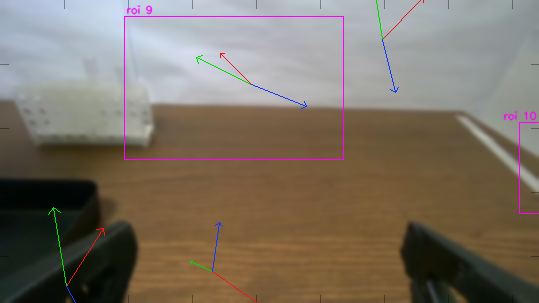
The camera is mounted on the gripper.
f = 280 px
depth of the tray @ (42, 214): 0.315 m
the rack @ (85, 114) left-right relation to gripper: left
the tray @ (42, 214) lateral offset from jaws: left by 0.273 m
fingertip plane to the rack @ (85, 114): 0.296 m
